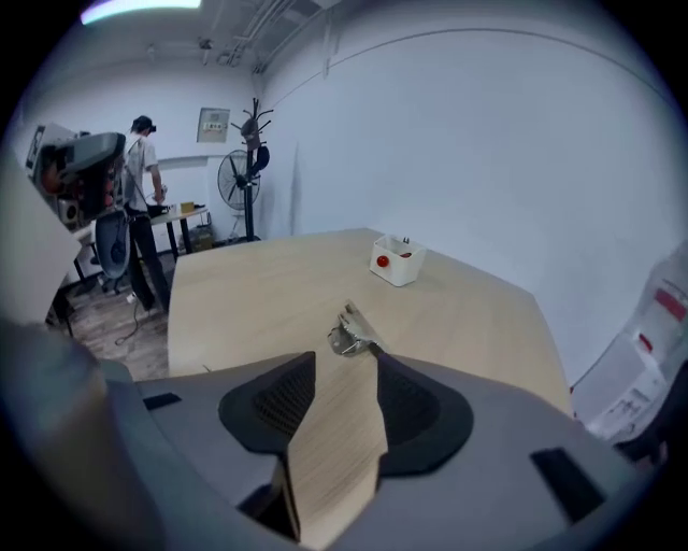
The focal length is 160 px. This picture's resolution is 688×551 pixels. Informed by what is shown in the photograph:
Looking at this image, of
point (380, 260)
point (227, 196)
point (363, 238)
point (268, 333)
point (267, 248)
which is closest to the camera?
point (268, 333)

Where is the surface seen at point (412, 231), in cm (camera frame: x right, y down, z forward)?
(38.4, -24.2, 88.5)

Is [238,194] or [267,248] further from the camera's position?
[238,194]

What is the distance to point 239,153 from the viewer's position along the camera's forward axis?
1689mm

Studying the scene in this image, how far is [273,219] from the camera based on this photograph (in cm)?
213.9

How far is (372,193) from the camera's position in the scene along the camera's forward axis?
995 millimetres

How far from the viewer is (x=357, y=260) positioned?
1.812ft

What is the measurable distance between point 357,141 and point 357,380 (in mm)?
1304

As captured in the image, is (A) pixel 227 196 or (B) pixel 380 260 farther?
(A) pixel 227 196

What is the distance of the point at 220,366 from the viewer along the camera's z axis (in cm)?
17.7

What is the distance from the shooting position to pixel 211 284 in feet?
1.085

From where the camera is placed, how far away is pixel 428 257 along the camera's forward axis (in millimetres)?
693

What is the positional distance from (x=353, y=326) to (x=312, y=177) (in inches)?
59.42

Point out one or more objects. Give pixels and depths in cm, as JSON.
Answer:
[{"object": "box", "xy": [397, 259], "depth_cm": 40.0}]

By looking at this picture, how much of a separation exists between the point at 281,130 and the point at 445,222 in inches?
84.57

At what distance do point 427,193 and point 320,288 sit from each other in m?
0.778

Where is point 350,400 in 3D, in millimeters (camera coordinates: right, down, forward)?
(6, 156, 169)

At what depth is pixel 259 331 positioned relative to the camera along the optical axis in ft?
0.806
